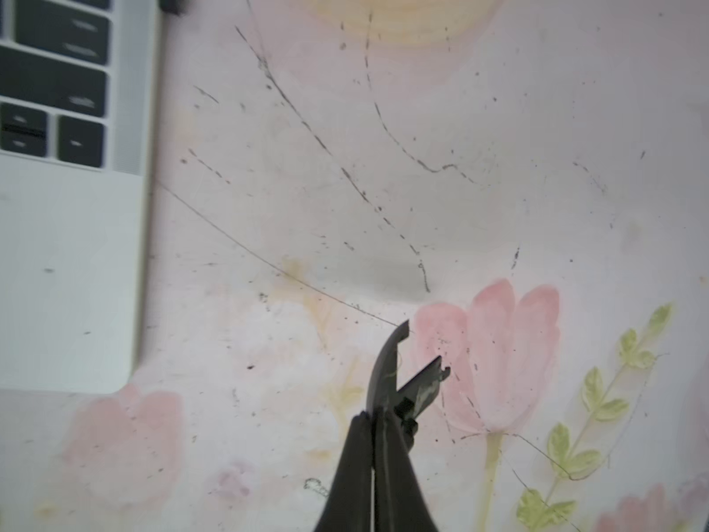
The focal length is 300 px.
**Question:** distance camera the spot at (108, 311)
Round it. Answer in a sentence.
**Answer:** The camera is separated from the spot at (108, 311) by 14 cm.

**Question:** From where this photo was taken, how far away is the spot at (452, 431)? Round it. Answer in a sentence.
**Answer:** The distance between the camera and the spot at (452, 431) comes out to 19 cm.

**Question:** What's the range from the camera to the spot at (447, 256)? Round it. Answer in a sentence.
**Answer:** The camera is separated from the spot at (447, 256) by 17 cm.

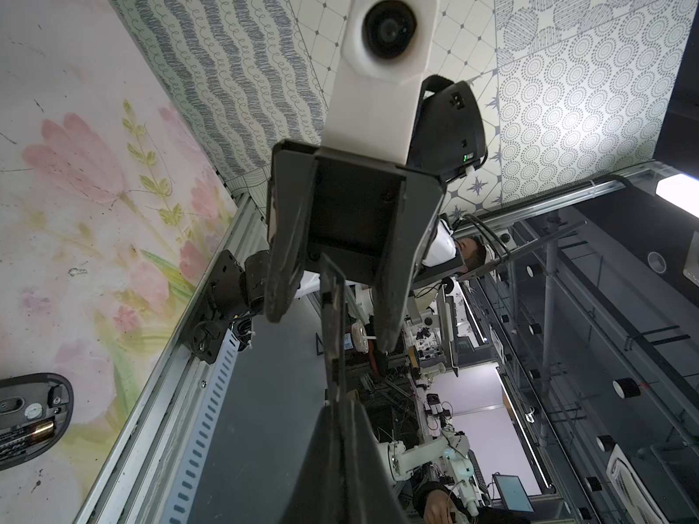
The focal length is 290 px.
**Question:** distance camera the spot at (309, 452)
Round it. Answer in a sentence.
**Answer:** The camera is separated from the spot at (309, 452) by 7 cm.

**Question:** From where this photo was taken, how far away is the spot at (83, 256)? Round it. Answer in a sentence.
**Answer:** The distance between the camera and the spot at (83, 256) comes out to 32 cm.

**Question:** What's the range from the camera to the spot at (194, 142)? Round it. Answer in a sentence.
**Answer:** The camera is separated from the spot at (194, 142) by 57 cm.

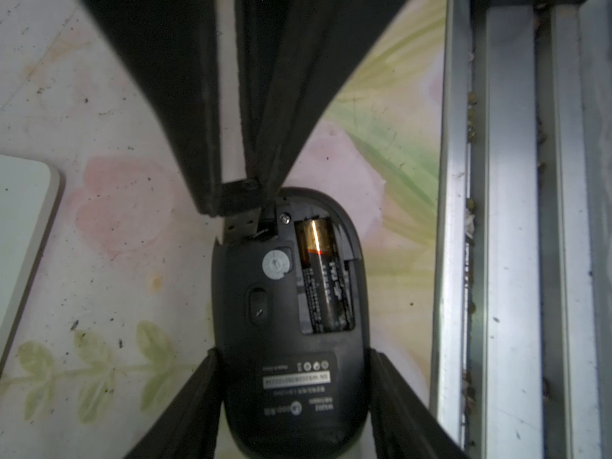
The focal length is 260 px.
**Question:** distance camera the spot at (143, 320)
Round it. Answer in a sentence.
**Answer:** The camera is separated from the spot at (143, 320) by 13 cm.

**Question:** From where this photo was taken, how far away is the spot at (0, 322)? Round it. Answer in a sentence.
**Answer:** The distance between the camera and the spot at (0, 322) comes out to 12 cm.

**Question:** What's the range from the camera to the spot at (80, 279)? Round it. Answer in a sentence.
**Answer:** The camera is separated from the spot at (80, 279) by 13 cm.

